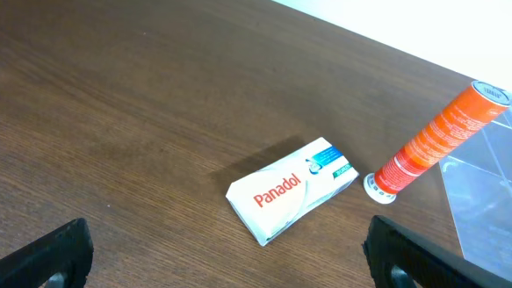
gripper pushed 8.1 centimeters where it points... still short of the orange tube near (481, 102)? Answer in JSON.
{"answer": true}
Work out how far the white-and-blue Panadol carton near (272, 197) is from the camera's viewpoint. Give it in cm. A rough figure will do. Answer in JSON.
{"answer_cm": 23}
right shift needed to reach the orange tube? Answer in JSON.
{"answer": true}
